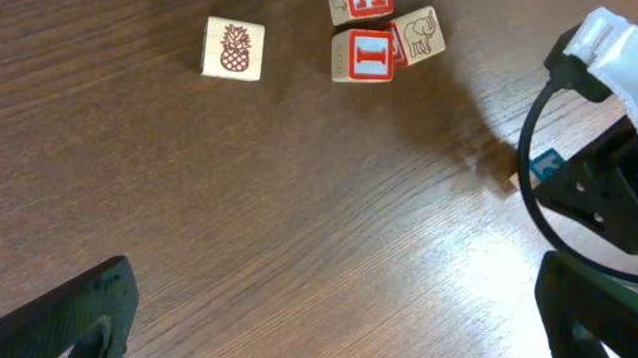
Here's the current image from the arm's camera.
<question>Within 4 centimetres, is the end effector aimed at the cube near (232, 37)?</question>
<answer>No.</answer>
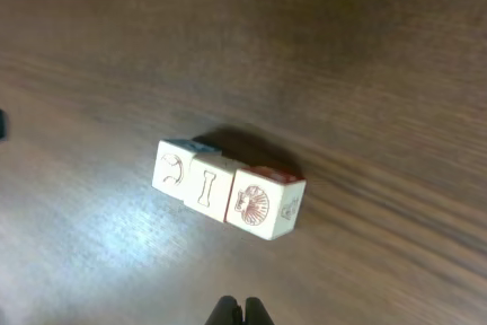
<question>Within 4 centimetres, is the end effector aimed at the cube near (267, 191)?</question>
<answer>Yes.</answer>
